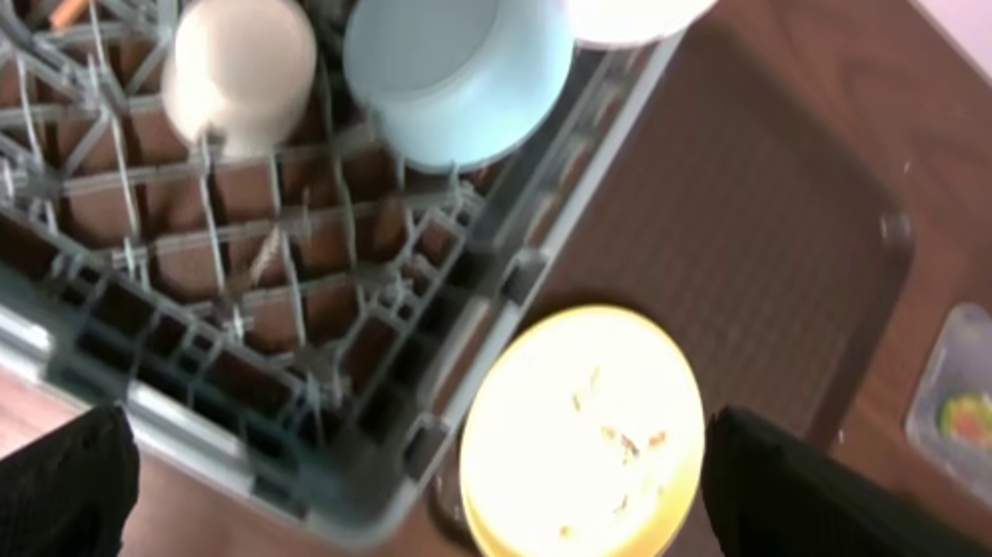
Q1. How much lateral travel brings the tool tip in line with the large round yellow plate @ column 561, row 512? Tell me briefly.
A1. Something like 3.9 inches right.

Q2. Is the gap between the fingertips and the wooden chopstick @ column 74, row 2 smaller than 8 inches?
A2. No

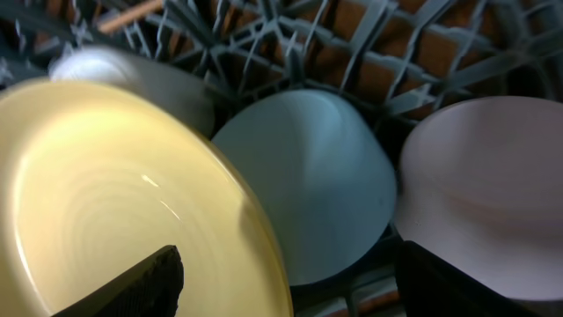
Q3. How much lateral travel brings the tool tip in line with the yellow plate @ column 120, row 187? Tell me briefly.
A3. Something like 3.2 inches left.

